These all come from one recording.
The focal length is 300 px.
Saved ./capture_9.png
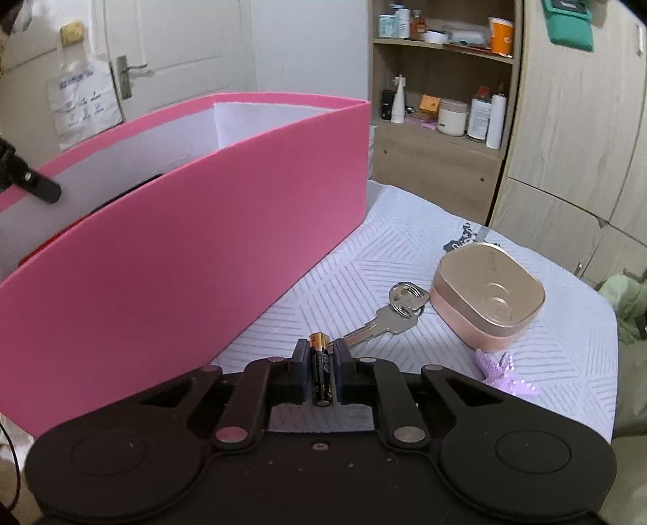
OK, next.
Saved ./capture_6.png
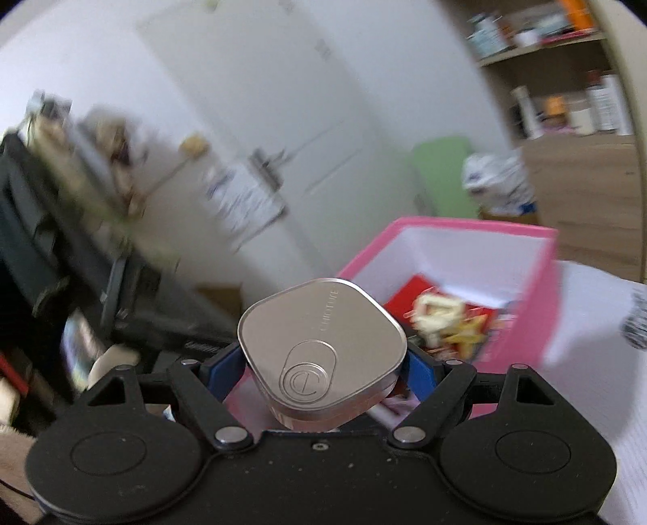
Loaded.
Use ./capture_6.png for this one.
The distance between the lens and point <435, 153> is 147.2 centimetres.
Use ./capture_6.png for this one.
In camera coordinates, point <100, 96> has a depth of 90.0 centimetres.
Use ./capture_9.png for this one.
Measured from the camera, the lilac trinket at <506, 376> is 14.7 centimetres away.
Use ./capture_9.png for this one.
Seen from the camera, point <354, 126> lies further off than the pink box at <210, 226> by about 6.4 centimetres.
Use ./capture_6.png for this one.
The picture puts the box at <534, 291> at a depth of 17.4 centimetres.
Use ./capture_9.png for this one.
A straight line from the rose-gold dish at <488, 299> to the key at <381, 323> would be 7.1 centimetres long.
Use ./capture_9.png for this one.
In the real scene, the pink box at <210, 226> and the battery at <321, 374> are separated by 8.0 centimetres, point to point.
